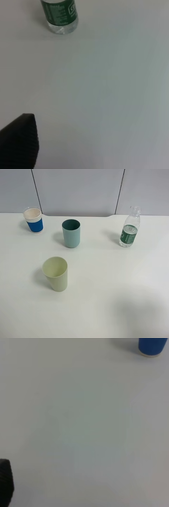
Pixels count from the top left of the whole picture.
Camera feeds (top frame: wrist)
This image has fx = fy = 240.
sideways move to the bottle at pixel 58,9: Left 4 inches.
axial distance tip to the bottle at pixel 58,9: 13 inches.
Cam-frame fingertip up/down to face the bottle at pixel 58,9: Up.
